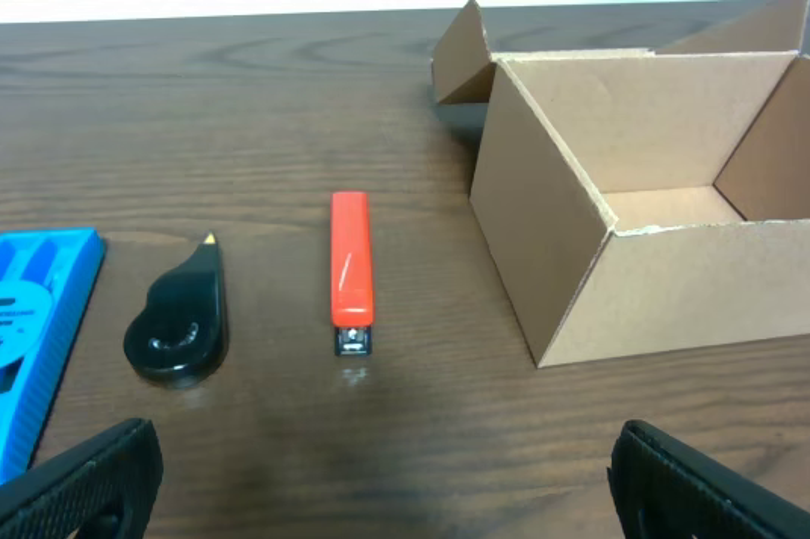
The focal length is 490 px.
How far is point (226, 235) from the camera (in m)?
0.306
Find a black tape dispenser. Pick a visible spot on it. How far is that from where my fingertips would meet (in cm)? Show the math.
Where the fingertips would meet: at (377, 447), depth ≈ 9.5 cm
Black tape dispenser: at (174, 341), depth ≈ 23.1 cm
Ahead = object depth - fingertip depth = 23.1 - 9.5 = 13.6 cm
Right of the fingertips ≈ -9.7 cm
Down from the fingertips ≈ -0.2 cm
Distance = √(ahead² + right² + down²) = √(13.6² + (-9.7)² + (-0.2)²) = 16.7 cm
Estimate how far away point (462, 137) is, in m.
0.390
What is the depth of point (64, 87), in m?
0.417
